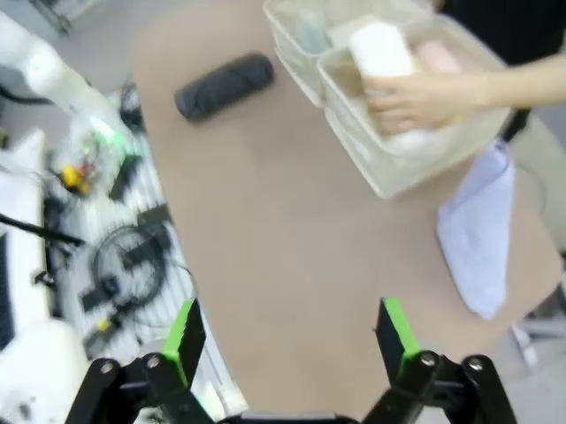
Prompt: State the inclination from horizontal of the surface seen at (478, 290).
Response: About 50°.

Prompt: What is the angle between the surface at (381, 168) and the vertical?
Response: About 1°.

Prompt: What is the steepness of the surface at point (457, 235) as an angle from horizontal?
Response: About 71°.

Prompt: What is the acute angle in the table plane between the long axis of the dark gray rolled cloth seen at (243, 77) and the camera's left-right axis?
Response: About 26°.

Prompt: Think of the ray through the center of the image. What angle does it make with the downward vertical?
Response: About 23°.

